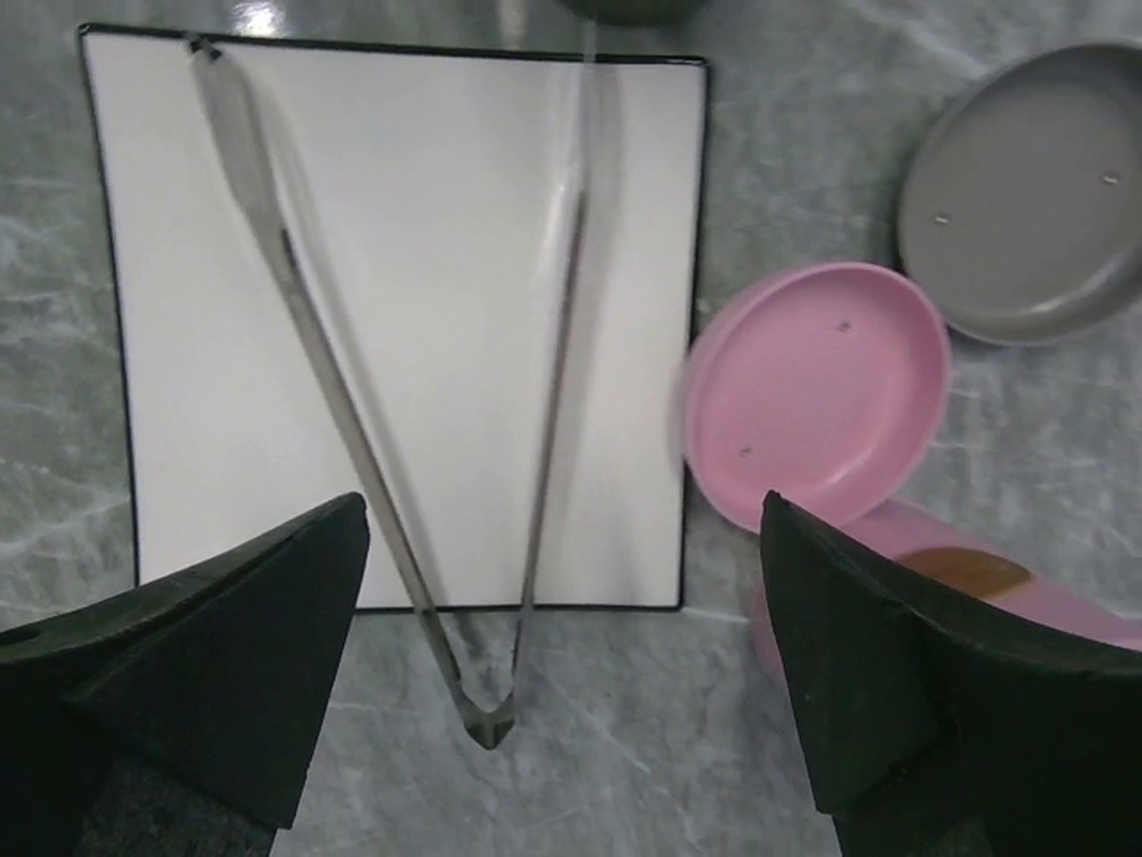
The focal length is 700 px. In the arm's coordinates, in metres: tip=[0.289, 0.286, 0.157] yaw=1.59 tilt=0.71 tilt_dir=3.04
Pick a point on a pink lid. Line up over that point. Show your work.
Pink lid: at (818, 375)
Where the gripper would land: (540, 413)
Gap right in the image ≈ 0.116 m
Gap up in the image ≈ 0.014 m
Image right, in the arm's axes = (cos(yaw), sin(yaw)) = (cos(1.59), sin(1.59)) = (-0.019, 1.000)
Image up, in the arm's axes = (-sin(yaw), cos(yaw)) = (-1.000, -0.019)
Move = gap right × image right + gap up × image up = 0.116 × (-0.019, 1.000) + 0.014 × (-1.000, -0.019) = (-0.016, 0.116) m
Target = tip + move = (0.289, 0.286) + (-0.016, 0.116) = (0.273, 0.402) m
Distance to move = √((-0.016)² + 0.116²) = 0.117 m
Lined up already (within 0.02 m)? 0.117 ≥ 0.02, so no
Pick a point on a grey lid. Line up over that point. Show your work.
Grey lid: at (1021, 200)
Where the gripper would land: (540, 413)
Gap right in the image ≈ 0.205 m
Gap up in the image ≈ 0.086 m
Image right, in the arm's axes = (cos(yaw), sin(yaw)) = (cos(1.59), sin(1.59)) = (-0.019, 1.000)
Image up, in the arm's axes = (-sin(yaw), cos(yaw)) = (-1.000, -0.019)
Move = gap right × image right + gap up × image up = 0.205 × (-0.019, 1.000) + 0.086 × (-1.000, -0.019) = (-0.090, 0.203) m
Target = tip + move = (0.289, 0.286) + (-0.090, 0.203) = (0.199, 0.489) m
Distance to move = √((-0.090)² + 0.203²) = 0.222 m
Lined up already (within 0.02 m)? 0.222 ≥ 0.02, so no
